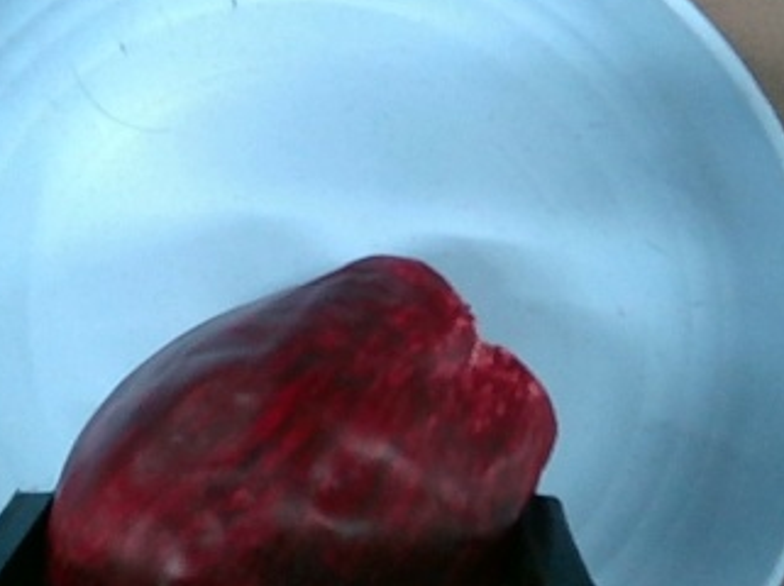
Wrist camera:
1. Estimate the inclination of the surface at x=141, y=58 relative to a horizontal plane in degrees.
15
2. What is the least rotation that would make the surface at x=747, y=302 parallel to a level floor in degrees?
30
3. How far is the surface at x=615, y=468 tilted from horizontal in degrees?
6
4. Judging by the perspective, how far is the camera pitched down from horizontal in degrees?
72
